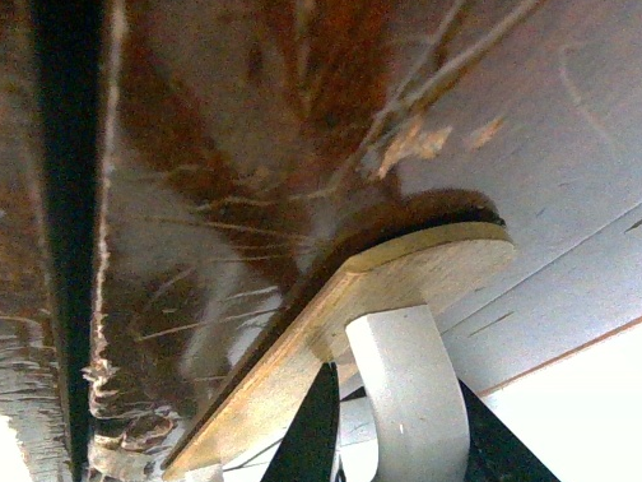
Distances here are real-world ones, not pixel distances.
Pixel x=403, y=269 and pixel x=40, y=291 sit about 4.5 centimeters from each other.
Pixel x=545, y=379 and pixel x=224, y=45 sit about 23.8 centimeters from each other.
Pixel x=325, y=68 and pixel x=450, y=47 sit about 1.0 centimeters from each other.
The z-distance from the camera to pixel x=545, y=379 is 23.0 centimeters.
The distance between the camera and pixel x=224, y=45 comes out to 3.4 centimeters.
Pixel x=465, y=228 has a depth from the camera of 6.3 centimeters.
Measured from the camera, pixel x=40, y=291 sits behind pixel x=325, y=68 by 2.4 centimeters.
